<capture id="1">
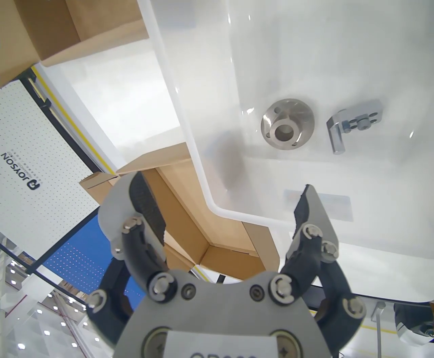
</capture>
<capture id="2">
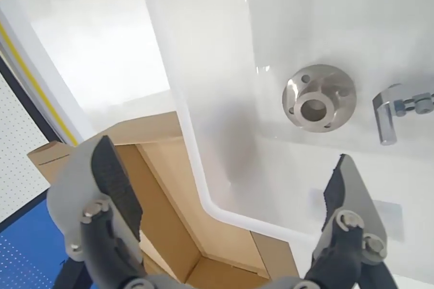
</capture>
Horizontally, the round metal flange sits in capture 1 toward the right.
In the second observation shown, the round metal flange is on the right.
